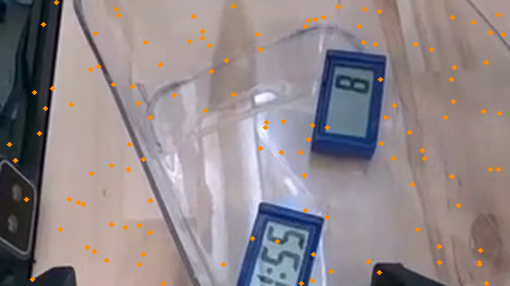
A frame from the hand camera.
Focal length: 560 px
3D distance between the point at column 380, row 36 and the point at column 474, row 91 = 66 millimeters
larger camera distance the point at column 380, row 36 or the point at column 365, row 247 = The point at column 380, row 36
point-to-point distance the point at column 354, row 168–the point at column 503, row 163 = 81 millimeters
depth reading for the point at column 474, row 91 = 352 millimeters
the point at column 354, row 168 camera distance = 328 millimeters
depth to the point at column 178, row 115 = 347 millimeters
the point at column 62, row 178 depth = 326 millimeters
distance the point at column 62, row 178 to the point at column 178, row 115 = 82 millimeters
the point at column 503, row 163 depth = 330 millimeters
